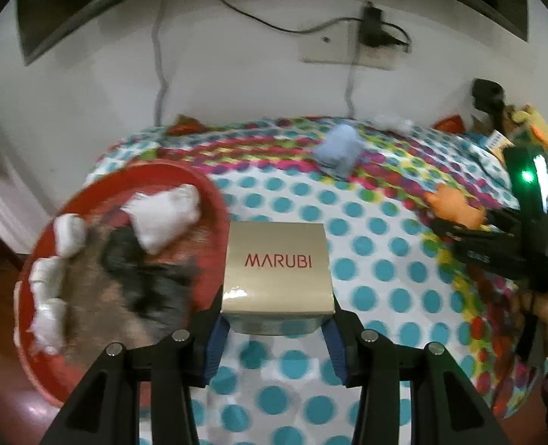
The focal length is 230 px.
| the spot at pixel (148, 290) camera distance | 17.6 centimeters |
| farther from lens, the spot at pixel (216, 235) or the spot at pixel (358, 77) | The spot at pixel (358, 77) |
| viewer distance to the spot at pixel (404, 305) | 17.6 centimeters |
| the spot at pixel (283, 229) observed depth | 10.4 centimeters |
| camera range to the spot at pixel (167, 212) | 21.4 centimeters |
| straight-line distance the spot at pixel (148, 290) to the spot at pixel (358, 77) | 44.7 centimeters |
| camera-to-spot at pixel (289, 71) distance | 34.2 centimeters |
